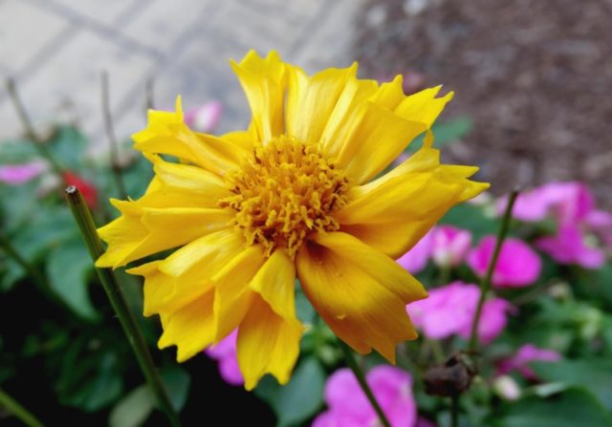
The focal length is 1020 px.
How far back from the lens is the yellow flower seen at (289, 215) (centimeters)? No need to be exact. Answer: 16 cm
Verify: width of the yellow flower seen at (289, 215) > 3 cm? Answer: yes
